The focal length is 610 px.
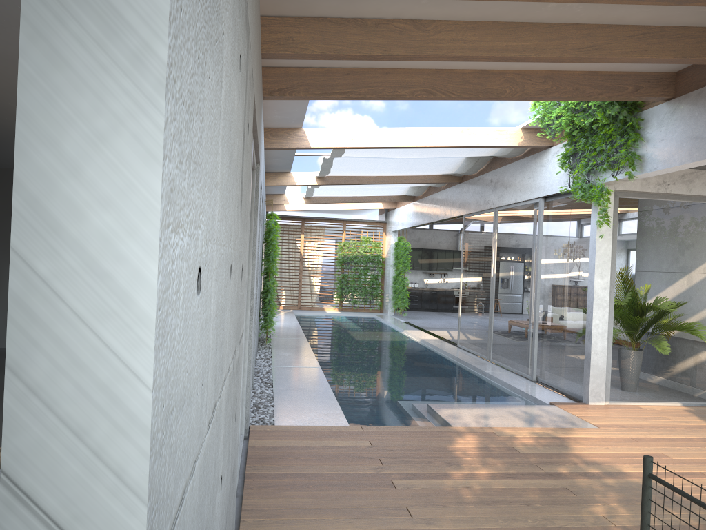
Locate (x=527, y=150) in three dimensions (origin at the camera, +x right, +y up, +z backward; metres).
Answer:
(2.76, 1.82, -9.69)

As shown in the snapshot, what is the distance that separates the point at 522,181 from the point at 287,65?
211 inches

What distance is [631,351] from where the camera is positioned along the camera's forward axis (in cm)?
764

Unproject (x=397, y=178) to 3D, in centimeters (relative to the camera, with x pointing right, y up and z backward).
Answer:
(93, 181, -1276)

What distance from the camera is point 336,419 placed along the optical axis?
249 inches

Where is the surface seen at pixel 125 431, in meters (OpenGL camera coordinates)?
(-0.22, -0.16, -0.60)

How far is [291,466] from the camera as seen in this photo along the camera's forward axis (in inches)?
187

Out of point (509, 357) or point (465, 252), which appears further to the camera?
point (465, 252)

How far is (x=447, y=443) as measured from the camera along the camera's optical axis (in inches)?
220

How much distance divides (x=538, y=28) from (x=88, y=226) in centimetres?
481

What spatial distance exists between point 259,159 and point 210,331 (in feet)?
14.0

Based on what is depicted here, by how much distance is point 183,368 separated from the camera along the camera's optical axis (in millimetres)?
828

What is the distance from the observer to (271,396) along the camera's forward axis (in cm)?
723

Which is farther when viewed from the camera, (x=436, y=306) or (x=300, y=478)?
(x=436, y=306)

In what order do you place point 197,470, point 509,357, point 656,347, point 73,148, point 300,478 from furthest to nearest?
1. point 509,357
2. point 656,347
3. point 300,478
4. point 197,470
5. point 73,148

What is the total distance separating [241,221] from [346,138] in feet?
20.3

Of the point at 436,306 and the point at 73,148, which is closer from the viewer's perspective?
the point at 73,148

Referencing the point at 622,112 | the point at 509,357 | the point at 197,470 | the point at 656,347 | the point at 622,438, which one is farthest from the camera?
the point at 509,357

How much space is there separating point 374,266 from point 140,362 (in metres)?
20.0

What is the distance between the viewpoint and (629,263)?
7.63 meters

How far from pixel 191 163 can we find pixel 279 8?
12.8ft

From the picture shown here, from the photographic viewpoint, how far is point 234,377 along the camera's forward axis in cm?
239

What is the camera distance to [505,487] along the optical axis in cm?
451
